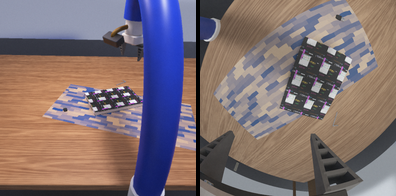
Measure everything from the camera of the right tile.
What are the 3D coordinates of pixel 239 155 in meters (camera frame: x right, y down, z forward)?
(-0.379, 0.374, 0.494)

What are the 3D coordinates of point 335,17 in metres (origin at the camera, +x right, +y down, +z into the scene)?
(0.116, -0.251, 0.225)

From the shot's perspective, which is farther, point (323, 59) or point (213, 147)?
point (323, 59)

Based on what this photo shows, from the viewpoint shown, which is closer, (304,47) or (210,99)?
(304,47)

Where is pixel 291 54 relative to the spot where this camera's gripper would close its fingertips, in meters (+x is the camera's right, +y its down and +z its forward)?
(0.007, -0.161, 0.197)

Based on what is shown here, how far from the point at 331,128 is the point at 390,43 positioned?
456 mm

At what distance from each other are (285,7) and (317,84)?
0.859ft

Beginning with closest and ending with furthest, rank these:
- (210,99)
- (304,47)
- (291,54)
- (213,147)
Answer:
(213,147), (304,47), (291,54), (210,99)

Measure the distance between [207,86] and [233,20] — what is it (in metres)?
0.279

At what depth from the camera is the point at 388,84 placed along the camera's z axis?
323 millimetres

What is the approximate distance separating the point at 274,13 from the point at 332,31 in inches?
7.32

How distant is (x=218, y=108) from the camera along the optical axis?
1.126 ft

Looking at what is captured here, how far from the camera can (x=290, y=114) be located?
36.2cm

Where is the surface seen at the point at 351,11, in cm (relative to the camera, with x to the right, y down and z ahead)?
(17.6, -28.7, 21.0)

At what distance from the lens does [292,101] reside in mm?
320

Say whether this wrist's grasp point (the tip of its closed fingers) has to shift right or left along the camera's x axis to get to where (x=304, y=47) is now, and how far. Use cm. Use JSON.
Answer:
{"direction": "right", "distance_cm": 4.2}

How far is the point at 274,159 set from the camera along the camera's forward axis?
49.3 cm

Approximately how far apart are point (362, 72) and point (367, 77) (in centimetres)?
3.5

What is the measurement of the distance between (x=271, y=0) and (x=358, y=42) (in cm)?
31.4

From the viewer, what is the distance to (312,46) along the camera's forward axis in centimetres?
25.1

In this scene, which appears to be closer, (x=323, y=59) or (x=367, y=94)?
(x=323, y=59)

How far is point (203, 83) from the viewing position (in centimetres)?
29.1

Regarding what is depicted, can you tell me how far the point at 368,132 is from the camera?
44.2cm

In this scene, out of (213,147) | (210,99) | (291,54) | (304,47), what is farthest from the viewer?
(210,99)

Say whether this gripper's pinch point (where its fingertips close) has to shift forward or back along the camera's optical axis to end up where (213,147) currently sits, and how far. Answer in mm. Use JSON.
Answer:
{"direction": "back", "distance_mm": 24}

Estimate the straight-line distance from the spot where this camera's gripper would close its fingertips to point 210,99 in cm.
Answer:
43.8

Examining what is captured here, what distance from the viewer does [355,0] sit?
0.187 metres
